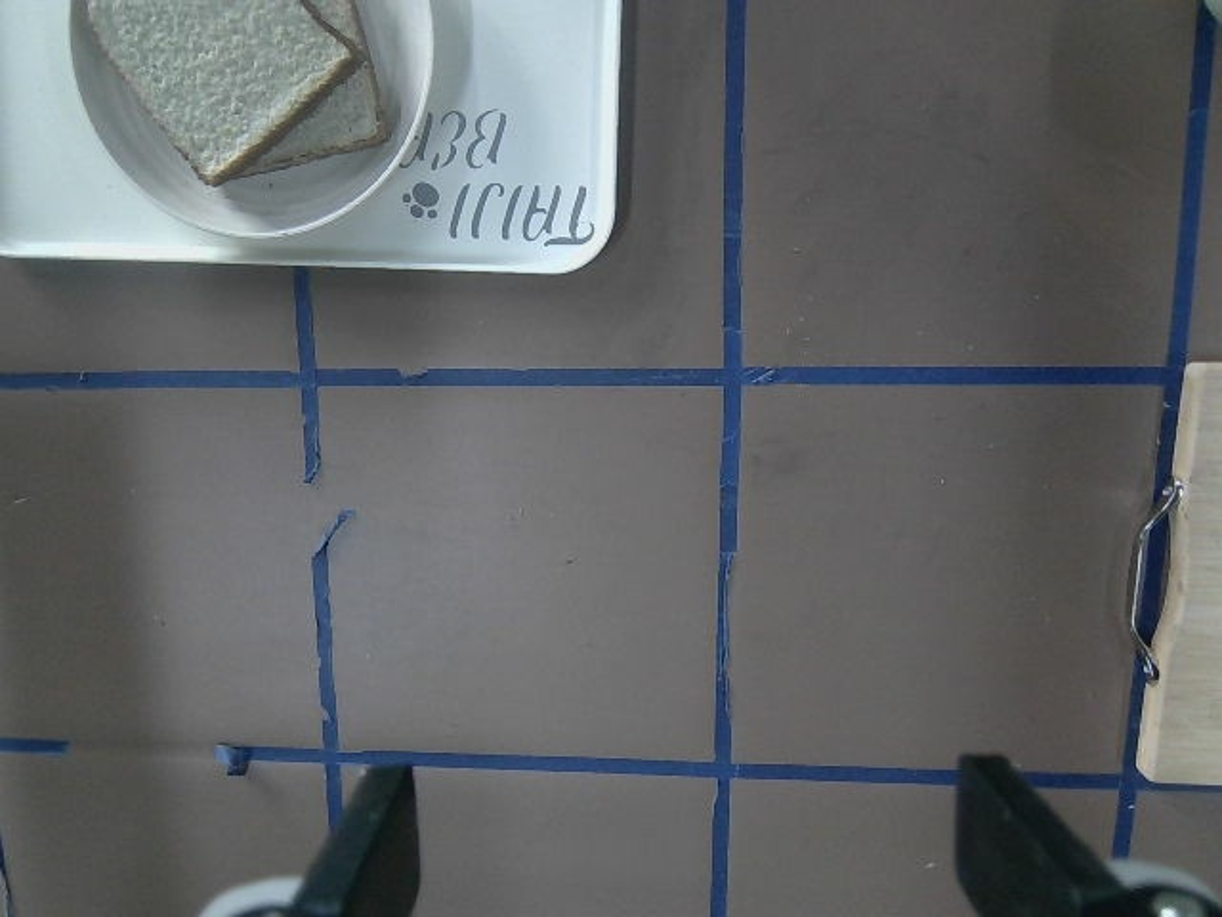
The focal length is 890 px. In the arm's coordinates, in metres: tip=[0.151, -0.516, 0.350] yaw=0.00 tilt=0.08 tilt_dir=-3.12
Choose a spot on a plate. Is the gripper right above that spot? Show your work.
Plate: pixel (298, 199)
Where the gripper would land: (687, 489)
Gap right in the picture: about -0.215 m
Gap up in the picture: about 0.168 m
Picture right, in the arm's axes = (cos(yaw), sin(yaw)) = (cos(0.00), sin(0.00)) = (1.000, 0.000)
Picture up, in the arm's axes = (-sin(yaw), cos(yaw)) = (0.000, 1.000)
Move = gap right * picture right + gap up * picture up = -0.215 * (1.000, 0.000) + 0.168 * (0.000, 1.000) = (-0.215, 0.168) m
New position = tip + move = (0.151, -0.516) + (-0.215, 0.168) = (-0.064, -0.348) m
Length of the move = sqrt((-0.215)^2 + 0.168^2) = 0.273 m
Lined up (within 0.02 m)? 0.273 >= 0.02, so no
